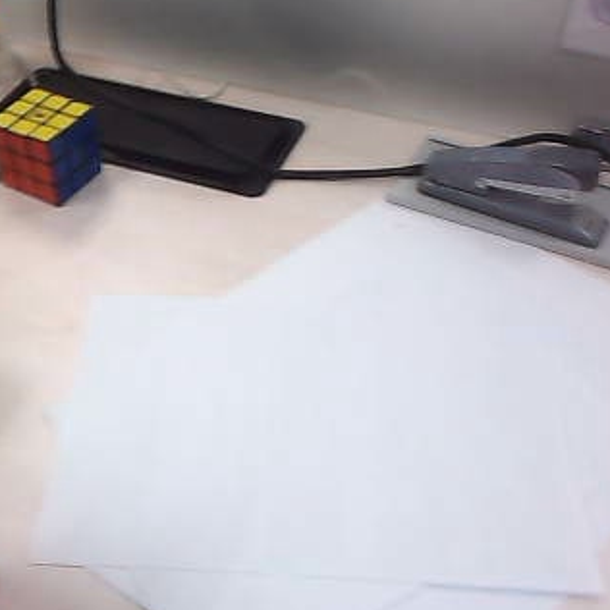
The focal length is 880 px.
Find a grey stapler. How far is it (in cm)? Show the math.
Position in the image: (529, 188)
Opposite edges: (509, 220), (532, 148)
Span in pixels = sqrt((532 - 509)^2 + (220 - 148)^2) = 76 px
Actual span ≈ 5.2 cm
Depth = focal length * actual span / span in pixels = 880 * 5.2 / 76 = 60.2 cm
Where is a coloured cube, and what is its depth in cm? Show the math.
Position in the image: (45, 136)
Opposite edges: (36, 89), (55, 203)
Span in pixels = sqrt((55 - 36)^2 + (203 - 89)^2) = 116 px
Actual span ≈ 9.1 cm
Depth = focal length * actual span / span in pixels = 880 * 9.1 / 116 = 69.0 cm
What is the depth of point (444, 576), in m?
0.456
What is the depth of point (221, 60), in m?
0.795
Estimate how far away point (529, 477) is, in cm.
49.6
